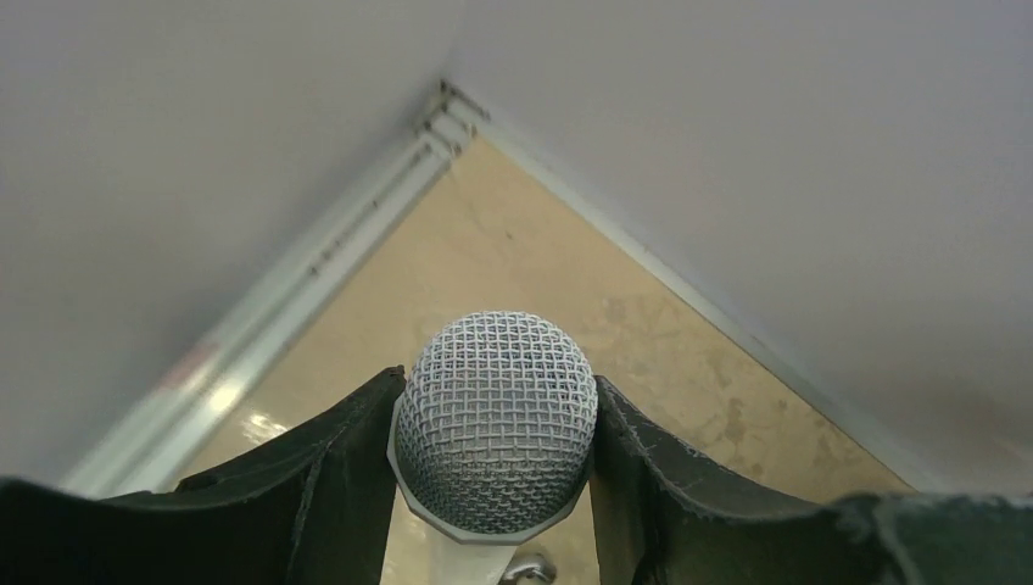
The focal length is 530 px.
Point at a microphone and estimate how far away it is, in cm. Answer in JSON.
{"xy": [496, 405], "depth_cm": 11.2}
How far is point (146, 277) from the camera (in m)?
0.298
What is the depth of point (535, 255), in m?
0.522
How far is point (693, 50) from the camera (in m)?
0.370
